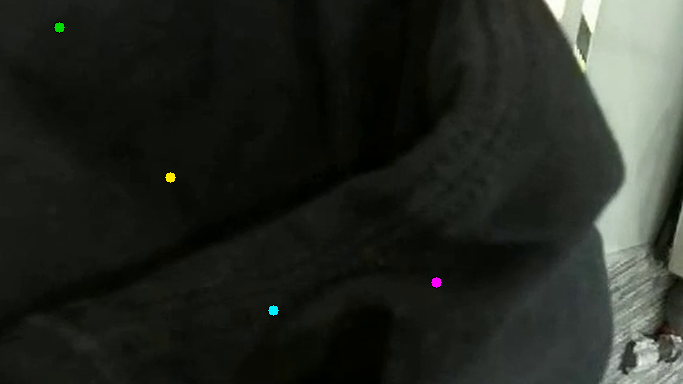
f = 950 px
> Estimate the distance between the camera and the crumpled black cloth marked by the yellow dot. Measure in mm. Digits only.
184
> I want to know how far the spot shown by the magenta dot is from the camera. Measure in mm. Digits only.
162
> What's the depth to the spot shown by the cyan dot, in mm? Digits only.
162
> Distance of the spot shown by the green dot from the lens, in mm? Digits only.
167
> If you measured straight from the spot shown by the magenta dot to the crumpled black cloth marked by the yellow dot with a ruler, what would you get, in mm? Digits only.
55
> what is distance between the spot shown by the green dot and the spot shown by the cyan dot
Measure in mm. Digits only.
58
